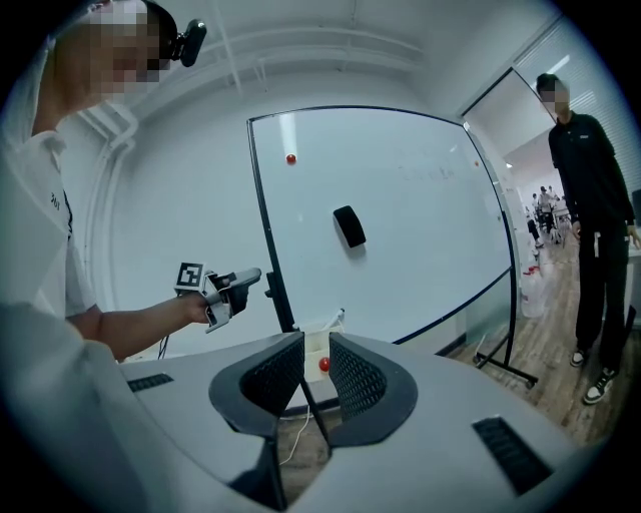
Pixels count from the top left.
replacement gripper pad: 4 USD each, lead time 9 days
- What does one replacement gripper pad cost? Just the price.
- 4 USD
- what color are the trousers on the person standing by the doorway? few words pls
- black
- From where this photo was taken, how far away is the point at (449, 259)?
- approx. 46.3 cm
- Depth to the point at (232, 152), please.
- approx. 99.4 cm
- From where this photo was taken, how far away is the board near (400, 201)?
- approx. 45.0 cm
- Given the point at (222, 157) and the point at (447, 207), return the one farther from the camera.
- the point at (222, 157)
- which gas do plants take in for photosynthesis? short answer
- carbon dioxide
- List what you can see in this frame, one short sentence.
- A whiteboard with an eraser and round magnets, a person wearing a head-mounted device and holding a handheld device with a square marker, another person standing by a doorway, and people in the room beyond.
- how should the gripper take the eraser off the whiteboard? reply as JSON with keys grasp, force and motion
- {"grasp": "pinch it across its narrow sides", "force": "light to moderate", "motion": "pull straight away from the board"}
